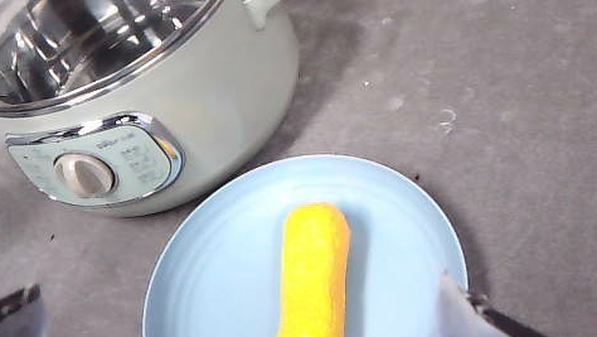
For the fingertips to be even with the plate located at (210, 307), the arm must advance twenty-one centimetres.
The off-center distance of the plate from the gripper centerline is two centimetres to the left.
